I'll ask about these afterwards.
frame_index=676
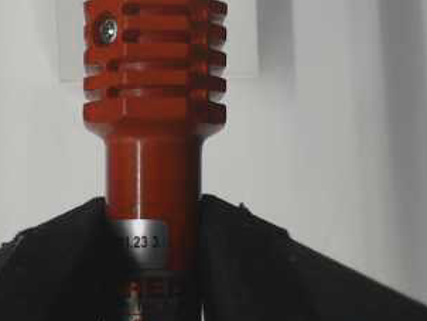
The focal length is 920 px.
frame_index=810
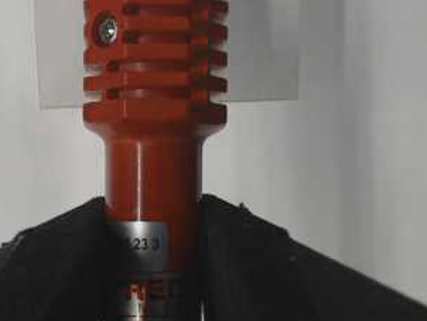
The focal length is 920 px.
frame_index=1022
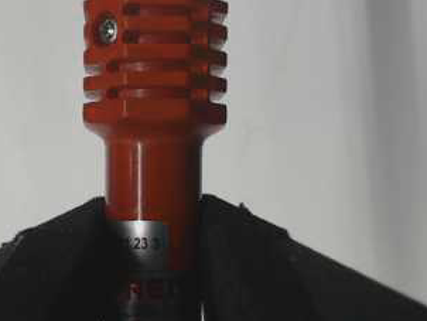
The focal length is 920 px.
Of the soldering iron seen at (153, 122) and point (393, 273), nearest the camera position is the soldering iron seen at (153, 122).
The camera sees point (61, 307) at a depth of 10.0cm.
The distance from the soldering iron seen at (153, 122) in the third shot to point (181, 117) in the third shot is 0.5cm.
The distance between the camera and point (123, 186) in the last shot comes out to 15.2cm.
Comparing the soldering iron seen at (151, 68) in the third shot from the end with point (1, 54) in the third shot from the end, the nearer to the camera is the soldering iron seen at (151, 68) in the third shot from the end.
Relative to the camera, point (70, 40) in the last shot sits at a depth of 26.0cm.
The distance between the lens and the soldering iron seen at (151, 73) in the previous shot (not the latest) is 14.7cm.
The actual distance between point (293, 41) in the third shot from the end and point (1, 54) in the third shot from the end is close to 8.5cm.
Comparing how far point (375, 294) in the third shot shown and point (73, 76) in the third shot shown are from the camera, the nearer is point (375, 294) in the third shot shown.
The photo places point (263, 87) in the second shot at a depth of 19.6cm.
